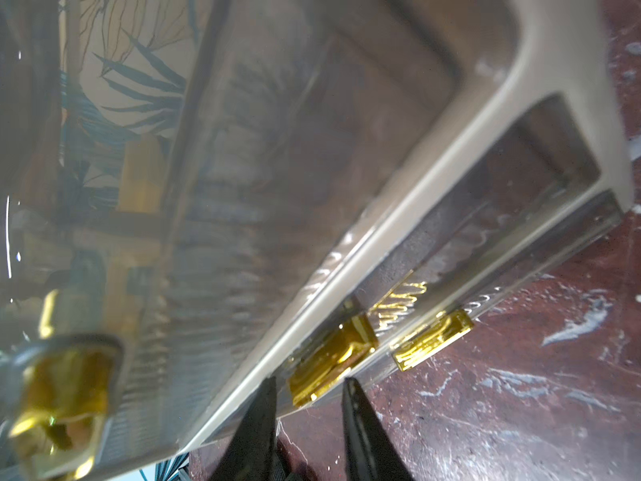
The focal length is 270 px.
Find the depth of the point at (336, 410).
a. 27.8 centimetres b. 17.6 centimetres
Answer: a
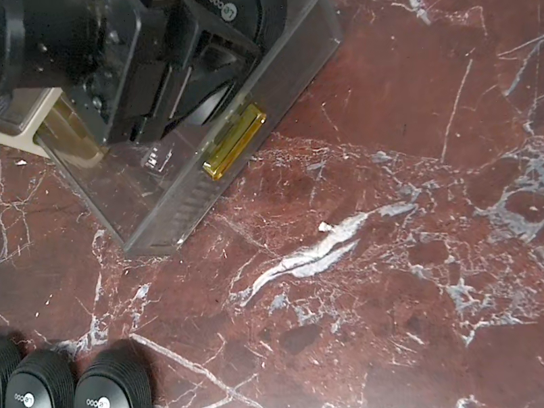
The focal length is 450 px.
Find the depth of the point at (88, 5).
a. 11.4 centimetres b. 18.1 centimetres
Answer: b
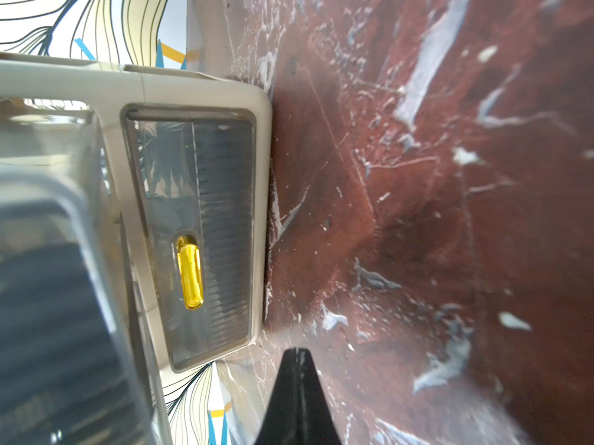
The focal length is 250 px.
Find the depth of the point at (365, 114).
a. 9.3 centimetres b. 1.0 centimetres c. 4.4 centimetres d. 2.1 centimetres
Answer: a
